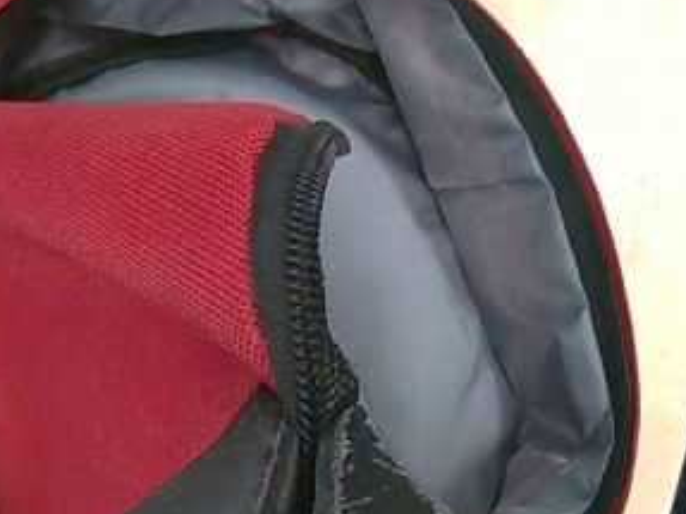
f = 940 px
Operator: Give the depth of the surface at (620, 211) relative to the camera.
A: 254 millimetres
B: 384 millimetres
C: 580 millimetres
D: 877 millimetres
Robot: B
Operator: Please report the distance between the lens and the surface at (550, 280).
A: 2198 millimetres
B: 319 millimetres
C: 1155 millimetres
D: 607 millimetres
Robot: B
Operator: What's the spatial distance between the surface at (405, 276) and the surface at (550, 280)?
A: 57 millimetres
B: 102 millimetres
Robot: A
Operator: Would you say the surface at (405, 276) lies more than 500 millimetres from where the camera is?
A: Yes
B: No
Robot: B
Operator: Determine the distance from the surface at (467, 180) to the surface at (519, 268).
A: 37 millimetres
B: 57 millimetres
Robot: A
